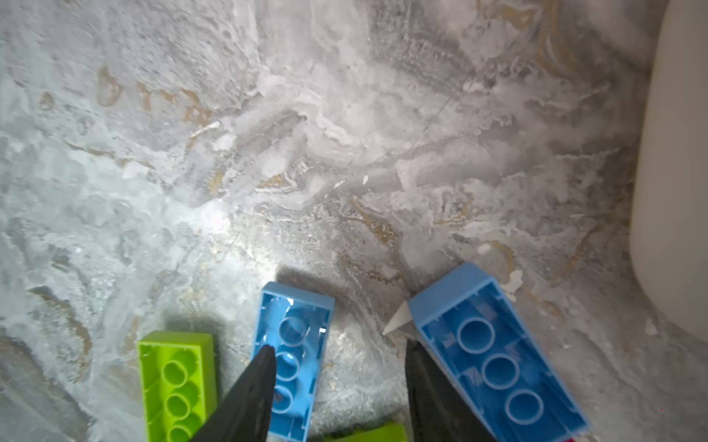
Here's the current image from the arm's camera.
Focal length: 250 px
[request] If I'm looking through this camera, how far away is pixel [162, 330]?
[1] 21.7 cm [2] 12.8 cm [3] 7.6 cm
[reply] 2
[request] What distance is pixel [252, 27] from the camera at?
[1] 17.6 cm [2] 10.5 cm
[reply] 2
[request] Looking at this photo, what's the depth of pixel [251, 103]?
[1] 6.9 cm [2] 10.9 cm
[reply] 2
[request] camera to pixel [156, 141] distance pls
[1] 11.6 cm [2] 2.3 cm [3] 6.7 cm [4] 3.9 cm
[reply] 1
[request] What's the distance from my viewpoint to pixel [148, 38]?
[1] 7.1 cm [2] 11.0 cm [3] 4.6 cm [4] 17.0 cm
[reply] 2
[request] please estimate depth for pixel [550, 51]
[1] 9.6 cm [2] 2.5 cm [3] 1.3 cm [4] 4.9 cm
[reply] 1
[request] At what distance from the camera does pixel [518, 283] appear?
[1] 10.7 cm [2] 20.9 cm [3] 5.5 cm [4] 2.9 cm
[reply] 1
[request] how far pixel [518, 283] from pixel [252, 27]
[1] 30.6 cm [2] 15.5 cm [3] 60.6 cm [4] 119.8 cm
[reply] 2
